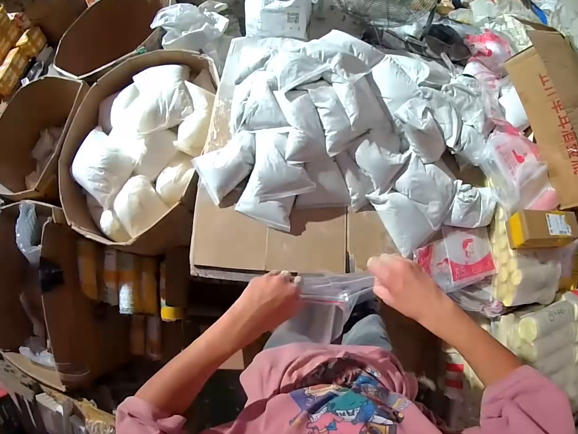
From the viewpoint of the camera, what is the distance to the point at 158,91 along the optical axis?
1.003 metres

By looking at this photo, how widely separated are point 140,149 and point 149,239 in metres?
0.362

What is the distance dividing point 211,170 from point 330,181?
354 mm

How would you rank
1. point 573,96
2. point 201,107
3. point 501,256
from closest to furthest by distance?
point 573,96
point 501,256
point 201,107

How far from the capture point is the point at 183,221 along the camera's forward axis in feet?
3.081

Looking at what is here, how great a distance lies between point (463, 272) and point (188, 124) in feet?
3.614

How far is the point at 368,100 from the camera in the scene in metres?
0.828

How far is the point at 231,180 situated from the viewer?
84.8 cm

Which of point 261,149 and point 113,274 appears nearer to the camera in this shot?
point 261,149

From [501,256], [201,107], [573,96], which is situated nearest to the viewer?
[573,96]

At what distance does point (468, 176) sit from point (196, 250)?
93.1 centimetres

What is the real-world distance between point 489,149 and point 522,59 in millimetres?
389

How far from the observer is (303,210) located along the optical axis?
860 millimetres

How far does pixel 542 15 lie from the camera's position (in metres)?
0.875

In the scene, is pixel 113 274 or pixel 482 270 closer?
pixel 482 270

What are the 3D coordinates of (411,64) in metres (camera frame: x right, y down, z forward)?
(0.417, -0.538, 0.866)

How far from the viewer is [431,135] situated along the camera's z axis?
786 millimetres

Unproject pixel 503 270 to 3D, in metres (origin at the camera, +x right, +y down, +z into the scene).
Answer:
(0.704, 0.194, 0.777)

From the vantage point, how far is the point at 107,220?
1.010 metres

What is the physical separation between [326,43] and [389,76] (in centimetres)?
23.3

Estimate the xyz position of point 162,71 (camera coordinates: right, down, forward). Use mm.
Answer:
(-520, -555, 982)

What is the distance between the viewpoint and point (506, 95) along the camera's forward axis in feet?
3.053
